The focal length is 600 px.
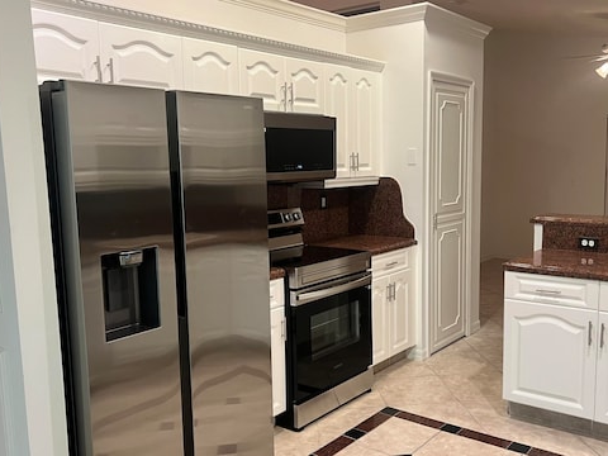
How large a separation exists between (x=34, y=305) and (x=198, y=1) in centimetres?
214

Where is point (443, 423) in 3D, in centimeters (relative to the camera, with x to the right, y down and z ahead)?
(77, 108, 326)

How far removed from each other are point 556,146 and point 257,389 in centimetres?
597

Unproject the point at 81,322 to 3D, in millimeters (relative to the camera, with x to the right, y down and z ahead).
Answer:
(-753, 320, 2058)

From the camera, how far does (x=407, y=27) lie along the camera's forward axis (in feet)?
13.4

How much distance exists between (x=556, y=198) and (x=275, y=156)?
533 cm

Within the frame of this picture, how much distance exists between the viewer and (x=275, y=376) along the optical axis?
314 cm

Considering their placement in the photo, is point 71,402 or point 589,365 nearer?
point 71,402

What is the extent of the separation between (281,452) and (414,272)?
1690 millimetres

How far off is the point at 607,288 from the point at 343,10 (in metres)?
3.99

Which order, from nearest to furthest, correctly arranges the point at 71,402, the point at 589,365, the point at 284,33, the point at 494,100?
the point at 71,402 → the point at 589,365 → the point at 284,33 → the point at 494,100

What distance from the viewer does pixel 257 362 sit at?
106 inches

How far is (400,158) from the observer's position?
4.22 meters

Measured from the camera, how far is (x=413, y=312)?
4.23 meters

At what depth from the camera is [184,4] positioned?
3.31m

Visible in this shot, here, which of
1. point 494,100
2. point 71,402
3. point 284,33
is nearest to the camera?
point 71,402

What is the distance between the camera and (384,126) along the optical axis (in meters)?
4.28

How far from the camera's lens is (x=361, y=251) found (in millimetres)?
3623

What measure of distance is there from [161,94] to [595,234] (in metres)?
2.47

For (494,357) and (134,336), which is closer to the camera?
(134,336)

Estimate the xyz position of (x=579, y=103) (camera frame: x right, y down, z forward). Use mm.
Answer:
(3309, -1499, 7043)

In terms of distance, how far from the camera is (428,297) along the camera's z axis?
425cm

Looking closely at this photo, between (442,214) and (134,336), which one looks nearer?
(134,336)
